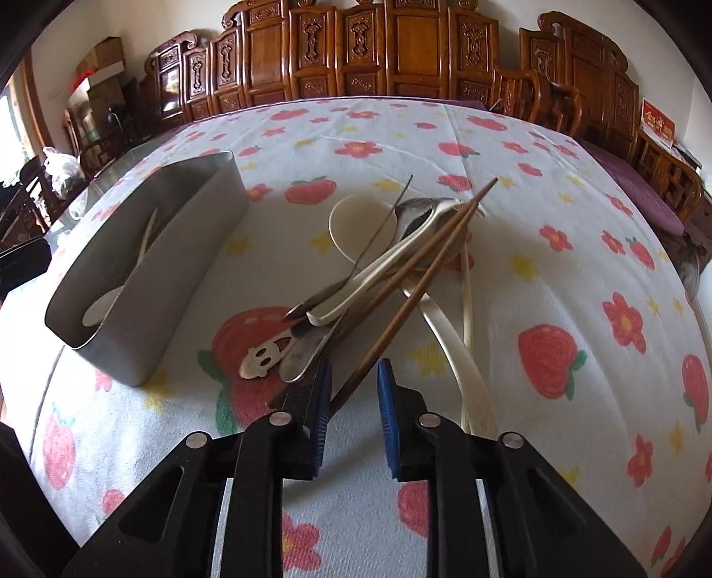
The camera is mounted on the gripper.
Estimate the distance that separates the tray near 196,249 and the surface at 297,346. 11.1 cm
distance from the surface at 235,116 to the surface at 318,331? 66.9 cm
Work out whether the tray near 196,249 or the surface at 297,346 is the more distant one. the tray near 196,249
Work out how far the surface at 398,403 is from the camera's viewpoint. 8.7 cm
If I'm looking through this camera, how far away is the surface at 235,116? 52.1 cm
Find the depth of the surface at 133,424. 11.8 cm
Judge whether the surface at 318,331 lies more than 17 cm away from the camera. no
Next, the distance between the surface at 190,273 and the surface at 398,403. 16.5 cm
